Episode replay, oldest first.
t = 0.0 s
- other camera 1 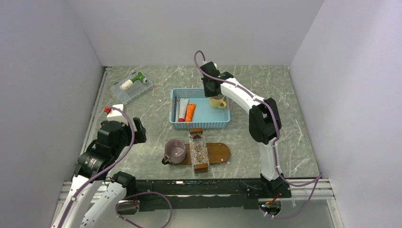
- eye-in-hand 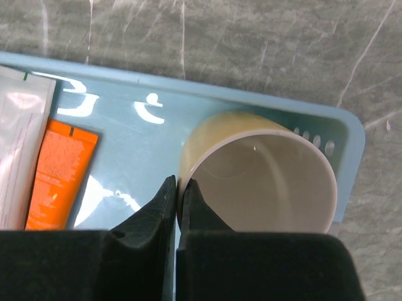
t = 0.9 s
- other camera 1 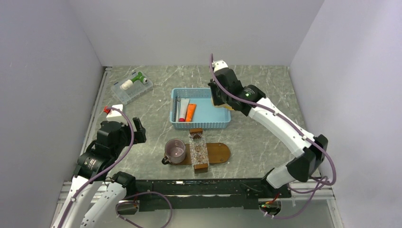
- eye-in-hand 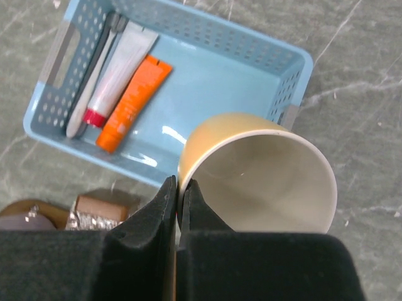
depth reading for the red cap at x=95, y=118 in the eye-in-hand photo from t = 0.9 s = 15 inches
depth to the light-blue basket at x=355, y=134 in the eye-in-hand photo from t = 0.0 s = 6 inches
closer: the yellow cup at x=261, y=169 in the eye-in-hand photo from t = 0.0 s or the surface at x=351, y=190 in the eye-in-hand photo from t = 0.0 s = the yellow cup at x=261, y=169 in the eye-in-hand photo from t = 0.0 s
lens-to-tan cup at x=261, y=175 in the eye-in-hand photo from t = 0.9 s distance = 8 inches
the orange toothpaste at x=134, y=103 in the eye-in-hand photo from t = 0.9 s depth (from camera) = 15 inches
